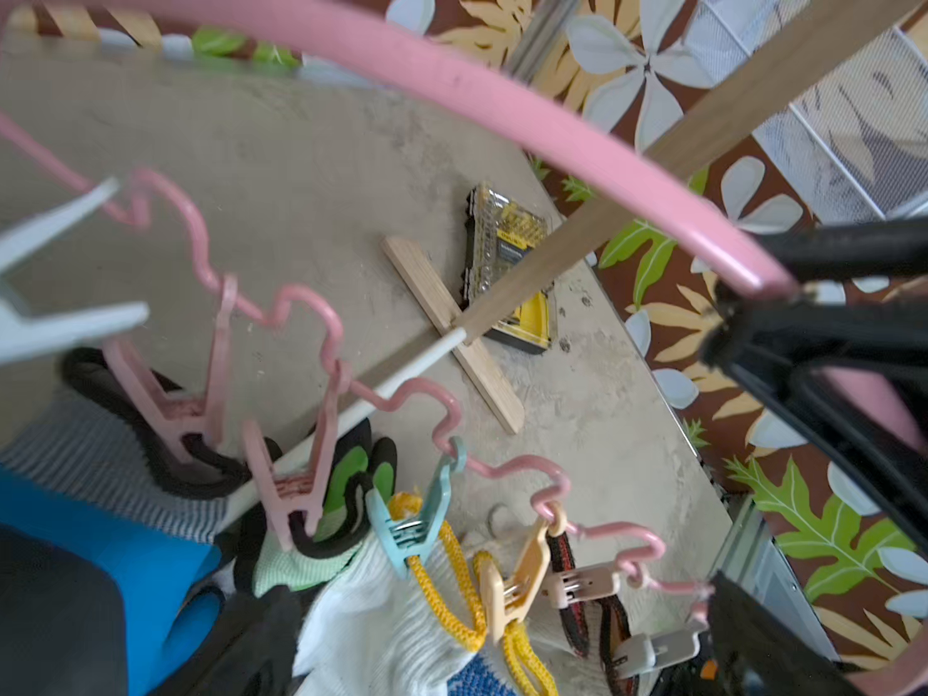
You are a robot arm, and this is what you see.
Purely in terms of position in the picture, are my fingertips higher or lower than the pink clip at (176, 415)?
lower
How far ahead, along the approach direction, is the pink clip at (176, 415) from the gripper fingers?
around 6.5 centimeters
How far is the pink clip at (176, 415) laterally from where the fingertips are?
left by 11.9 centimeters
